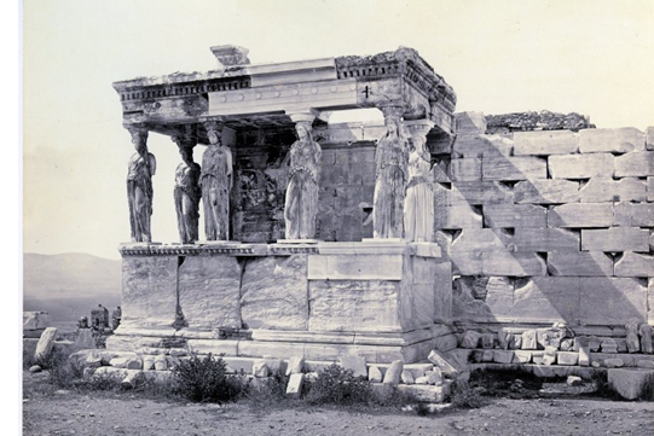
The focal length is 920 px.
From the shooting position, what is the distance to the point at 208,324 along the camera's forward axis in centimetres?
1103

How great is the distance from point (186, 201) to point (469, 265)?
12.8 feet

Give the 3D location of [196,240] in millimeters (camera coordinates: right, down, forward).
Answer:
(-1648, 290, 11678)

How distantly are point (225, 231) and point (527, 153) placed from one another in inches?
165

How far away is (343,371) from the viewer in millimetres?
9678

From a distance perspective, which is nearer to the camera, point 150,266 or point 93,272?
point 150,266

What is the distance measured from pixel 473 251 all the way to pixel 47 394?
5.76 m

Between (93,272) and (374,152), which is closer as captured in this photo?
(374,152)

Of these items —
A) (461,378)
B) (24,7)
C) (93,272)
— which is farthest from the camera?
(93,272)

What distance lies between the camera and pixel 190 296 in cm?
1119

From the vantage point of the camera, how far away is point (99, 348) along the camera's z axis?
12.1 m

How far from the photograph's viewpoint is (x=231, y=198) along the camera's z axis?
12.9 m

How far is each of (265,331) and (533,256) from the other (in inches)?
153

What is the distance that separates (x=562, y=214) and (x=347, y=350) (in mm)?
3869

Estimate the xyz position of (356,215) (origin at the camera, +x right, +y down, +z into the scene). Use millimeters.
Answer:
(401, -33, 12747)

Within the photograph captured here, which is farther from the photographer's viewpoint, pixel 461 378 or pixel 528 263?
pixel 528 263

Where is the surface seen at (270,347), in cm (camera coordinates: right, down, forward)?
(-65, 147, 1050)

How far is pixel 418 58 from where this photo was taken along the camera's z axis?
10607 mm

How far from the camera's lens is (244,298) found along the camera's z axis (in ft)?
35.8

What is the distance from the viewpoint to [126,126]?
11.8 m

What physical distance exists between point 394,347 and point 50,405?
12.1 feet

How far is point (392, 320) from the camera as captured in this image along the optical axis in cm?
1014

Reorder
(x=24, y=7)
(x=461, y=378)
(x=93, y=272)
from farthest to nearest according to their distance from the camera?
1. (x=93, y=272)
2. (x=461, y=378)
3. (x=24, y=7)
